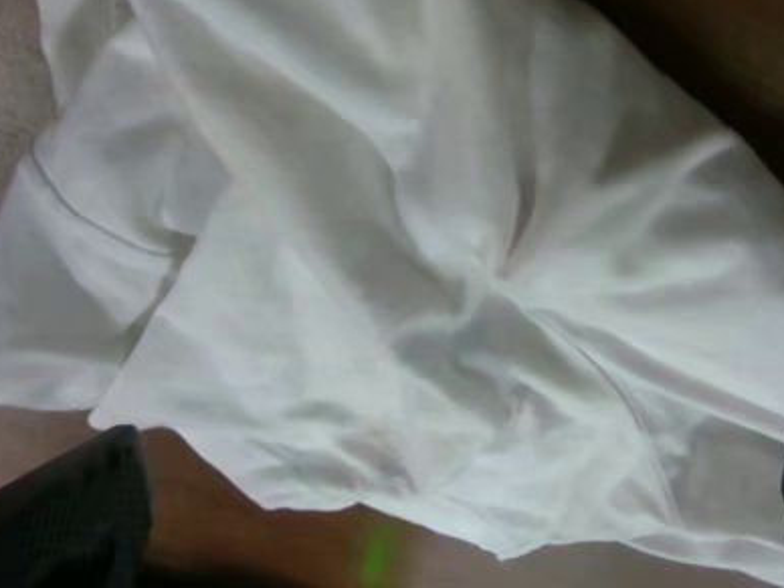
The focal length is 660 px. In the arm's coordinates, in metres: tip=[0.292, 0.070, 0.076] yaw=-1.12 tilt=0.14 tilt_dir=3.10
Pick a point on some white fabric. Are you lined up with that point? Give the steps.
White fabric: pixel (393, 251)
Going straight down, the gripper lands at: (491, 217)
Offset right in the image ≈ -0.024 m
Offset up in the image ≈ -0.013 m
Image right, in the arm's axes = (cos(yaw), sin(yaw)) = (cos(-1.12), sin(-1.12)) = (0.436, -0.900)
Image up, in the arm's axes = (-sin(yaw), cos(yaw)) = (0.900, 0.436)
Move = offset right × image right + offset up × image up = -0.024 × (0.436, -0.900) + (-0.013) × (0.900, 0.436) = (-0.022, 0.016) m
Goal = tip + move = (0.292, 0.070) + (-0.022, 0.016) = (0.270, 0.086) m
Distance to move = √((-0.022)² + 0.016²) = 0.027 m
Lined up (within 0.02 m)? 0.027 ≥ 0.02, so no
